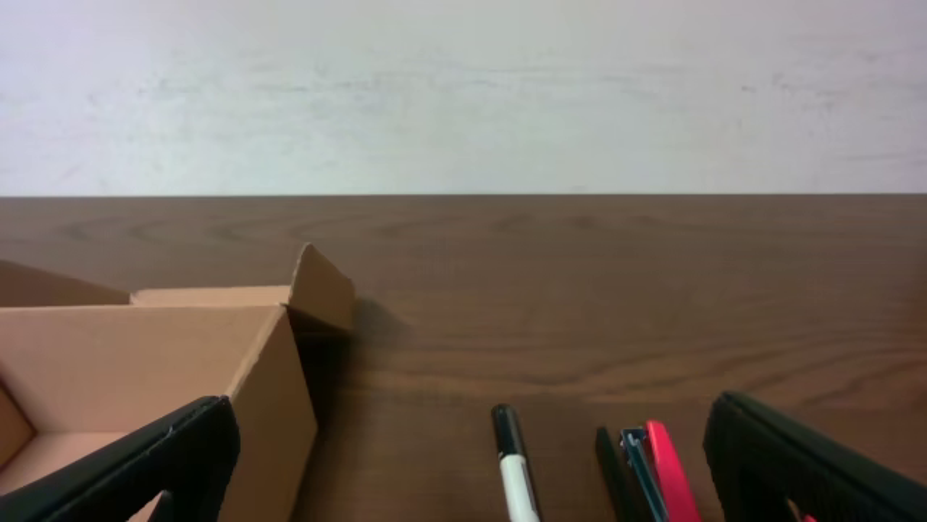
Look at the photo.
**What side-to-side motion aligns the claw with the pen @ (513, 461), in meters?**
right by 0.030 m

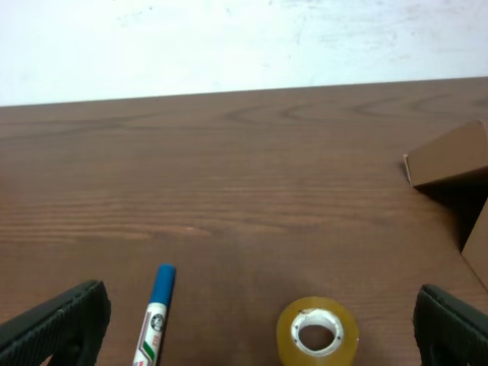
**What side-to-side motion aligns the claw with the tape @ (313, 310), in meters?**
right by 0.040 m

